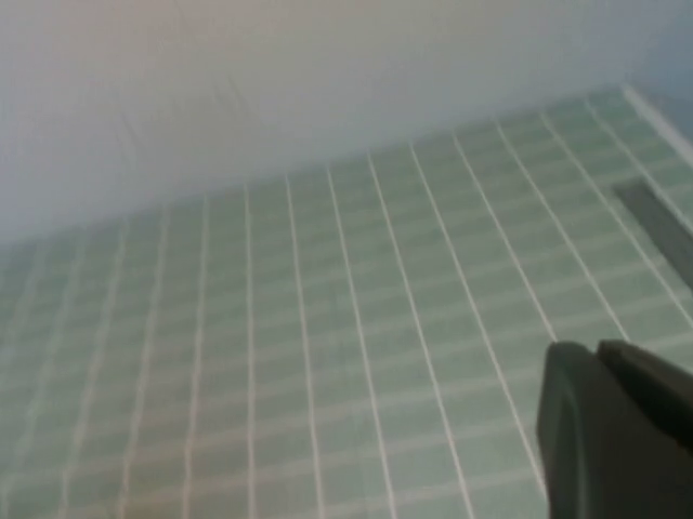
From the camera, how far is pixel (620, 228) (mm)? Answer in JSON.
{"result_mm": 585}
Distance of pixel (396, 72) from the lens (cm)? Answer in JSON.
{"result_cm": 68.2}
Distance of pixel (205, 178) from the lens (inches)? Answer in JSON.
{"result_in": 29.5}
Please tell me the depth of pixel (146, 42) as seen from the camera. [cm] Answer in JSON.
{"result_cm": 63.8}
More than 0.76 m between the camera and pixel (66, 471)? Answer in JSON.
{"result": false}
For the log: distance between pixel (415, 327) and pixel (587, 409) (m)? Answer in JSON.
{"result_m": 0.471}
